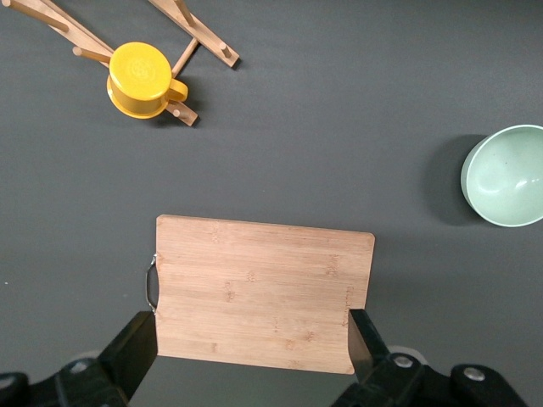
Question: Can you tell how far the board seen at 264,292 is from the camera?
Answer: 51.4 cm

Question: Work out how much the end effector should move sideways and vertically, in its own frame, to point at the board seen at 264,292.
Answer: left 0.6 cm, down 10.2 cm

